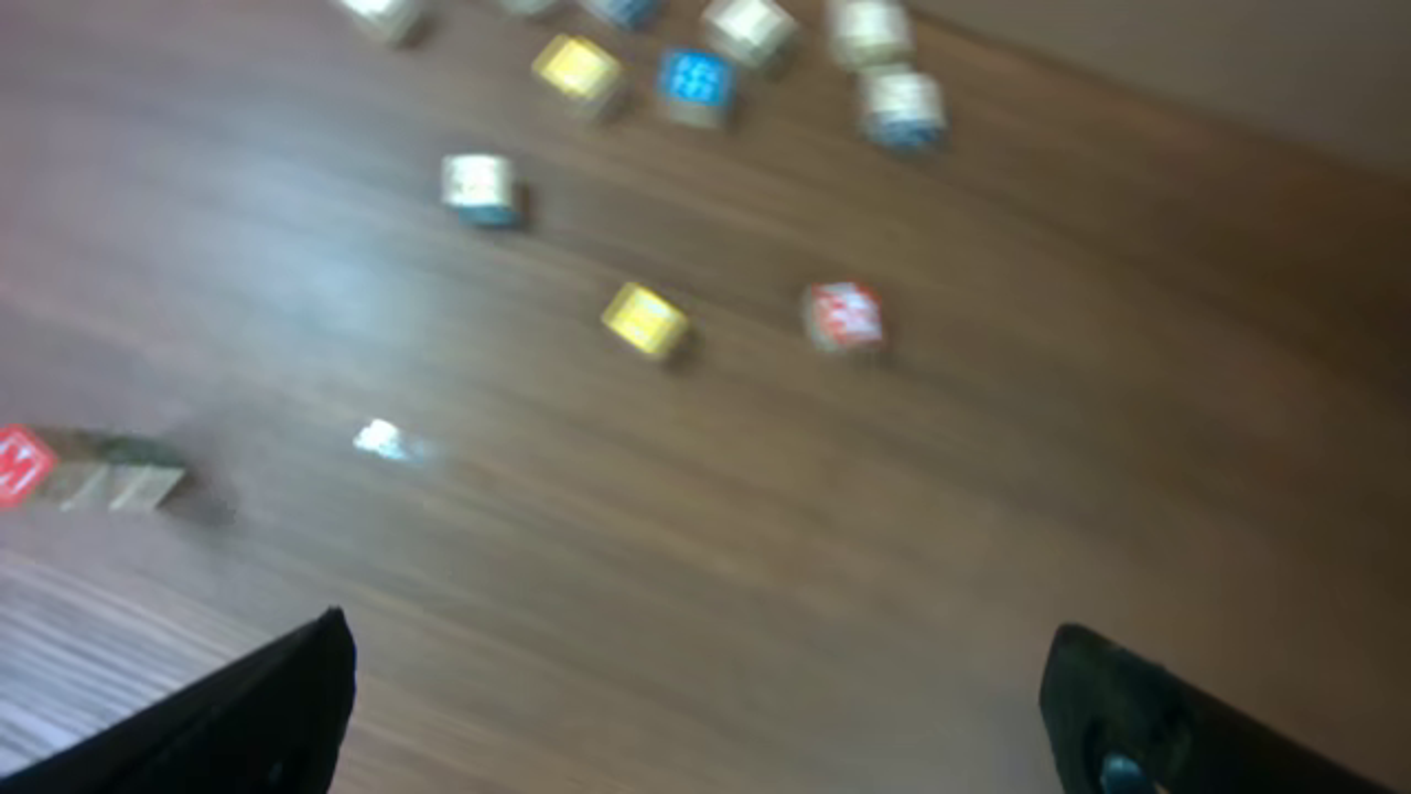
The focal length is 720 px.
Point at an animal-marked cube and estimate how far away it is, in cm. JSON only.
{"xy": [477, 175], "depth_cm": 42.5}
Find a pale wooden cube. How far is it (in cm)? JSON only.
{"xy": [878, 51], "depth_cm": 45.2}
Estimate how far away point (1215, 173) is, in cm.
46.9
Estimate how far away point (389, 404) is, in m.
0.43
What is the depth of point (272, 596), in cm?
41.7
